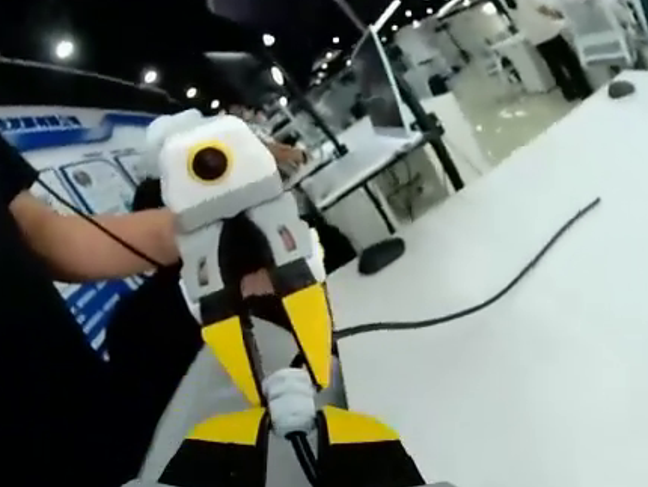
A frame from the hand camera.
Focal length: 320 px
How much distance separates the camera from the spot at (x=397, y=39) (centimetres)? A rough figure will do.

460 cm.

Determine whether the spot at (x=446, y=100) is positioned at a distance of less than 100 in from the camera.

yes

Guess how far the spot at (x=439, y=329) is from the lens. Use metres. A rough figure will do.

The depth is 0.37 m.

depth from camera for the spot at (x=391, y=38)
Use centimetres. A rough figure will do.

460 cm or so.

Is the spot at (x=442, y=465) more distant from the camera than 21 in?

no

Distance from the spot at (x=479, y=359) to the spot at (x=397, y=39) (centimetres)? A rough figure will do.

That's roughly 574 cm.

